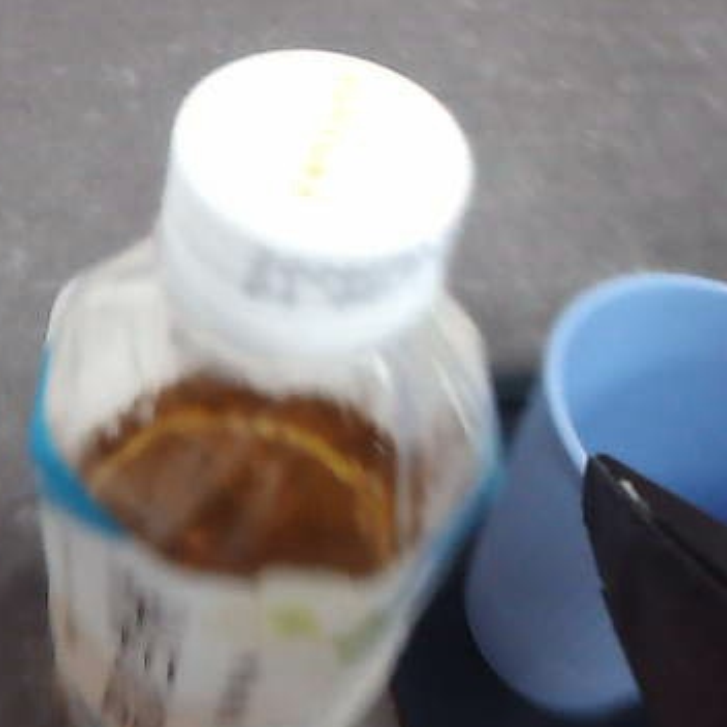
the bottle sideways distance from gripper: 0.003 meters left
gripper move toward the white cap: 0.003 meters right / 0.044 meters up / 0.005 meters back
